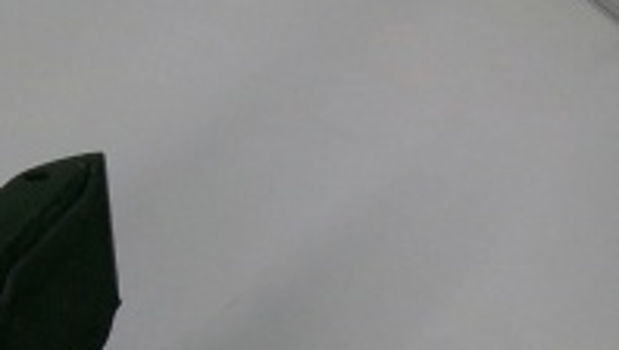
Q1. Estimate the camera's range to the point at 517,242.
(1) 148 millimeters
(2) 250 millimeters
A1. (2)

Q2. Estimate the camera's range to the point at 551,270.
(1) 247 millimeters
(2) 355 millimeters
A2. (1)

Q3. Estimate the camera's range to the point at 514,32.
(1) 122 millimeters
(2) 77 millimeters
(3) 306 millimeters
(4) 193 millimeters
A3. (3)

